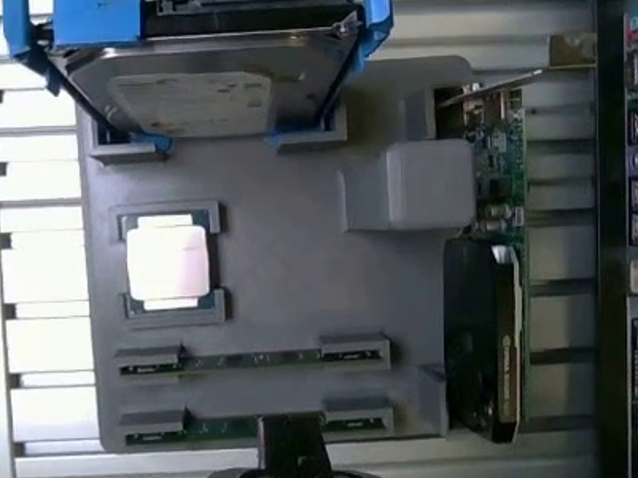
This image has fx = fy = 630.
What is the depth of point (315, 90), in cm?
25.3
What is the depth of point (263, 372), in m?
0.347
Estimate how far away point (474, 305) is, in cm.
29.0
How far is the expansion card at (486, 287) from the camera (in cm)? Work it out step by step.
True size ≈ 15.7 cm
Endpoints: (480, 92), (491, 439)
Size in the image = √((491 − 480)² + (439 − 92)²) = 347 px
Depth = focal length × true size / size in the image = 630 × 15.7 / 347 = 28.5 cm
